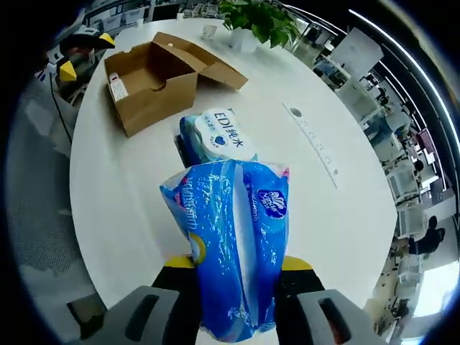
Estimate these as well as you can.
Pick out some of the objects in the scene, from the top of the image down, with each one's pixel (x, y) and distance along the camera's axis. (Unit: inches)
1. blue white wipes pack: [214, 134], 7.8 in
2. white ruler: [326, 159], 14.6 in
3. blue white wipes pack: [232, 213], 3.1 in

